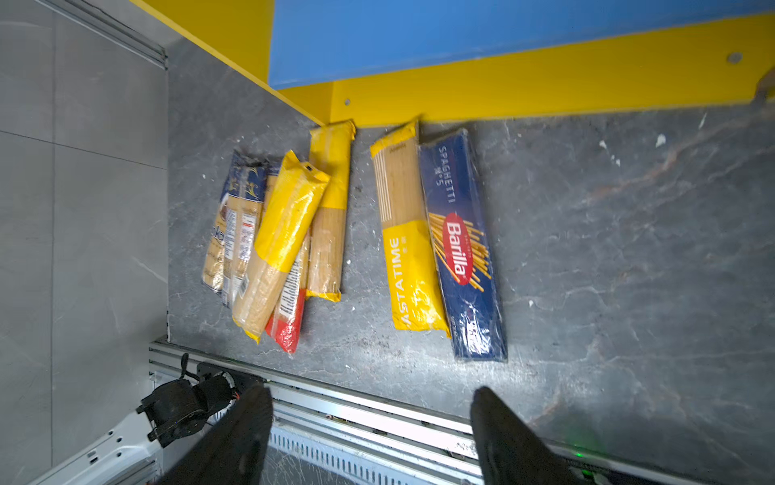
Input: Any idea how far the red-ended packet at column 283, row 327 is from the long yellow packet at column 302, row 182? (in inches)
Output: 9.0 in
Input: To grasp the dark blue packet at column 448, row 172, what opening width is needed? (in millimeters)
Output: 64 mm
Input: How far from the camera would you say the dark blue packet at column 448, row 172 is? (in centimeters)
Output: 34.3 cm
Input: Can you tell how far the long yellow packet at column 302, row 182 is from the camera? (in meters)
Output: 0.401 m
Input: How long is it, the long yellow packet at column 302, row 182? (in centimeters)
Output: 28.8 cm
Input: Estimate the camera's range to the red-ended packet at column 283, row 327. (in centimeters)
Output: 45.5 cm
